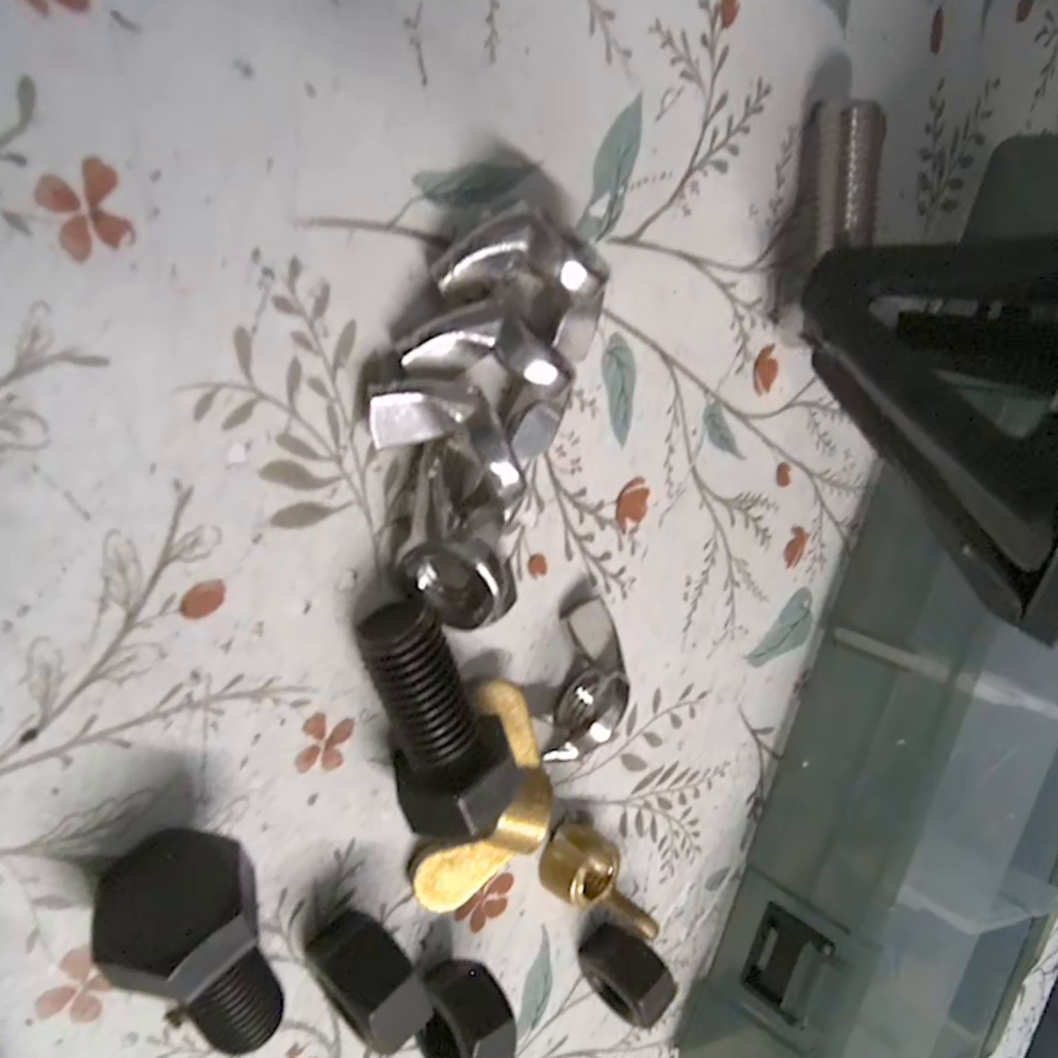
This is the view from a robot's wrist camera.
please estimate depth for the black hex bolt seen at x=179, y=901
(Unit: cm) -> 15.3 cm
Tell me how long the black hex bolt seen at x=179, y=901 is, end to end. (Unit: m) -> 0.035 m
